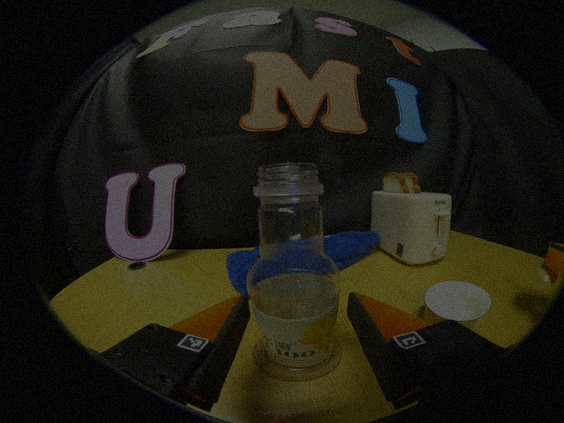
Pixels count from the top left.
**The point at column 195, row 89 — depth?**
37.7 centimetres

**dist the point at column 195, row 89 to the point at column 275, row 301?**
58.0 centimetres

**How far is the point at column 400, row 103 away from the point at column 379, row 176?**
35.2 centimetres

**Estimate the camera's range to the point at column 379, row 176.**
51.9 centimetres

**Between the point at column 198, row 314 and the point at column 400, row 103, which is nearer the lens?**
The point at column 198, row 314

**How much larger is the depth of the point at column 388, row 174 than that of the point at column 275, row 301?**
32.1 centimetres

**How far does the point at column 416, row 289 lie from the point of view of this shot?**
21.6 centimetres

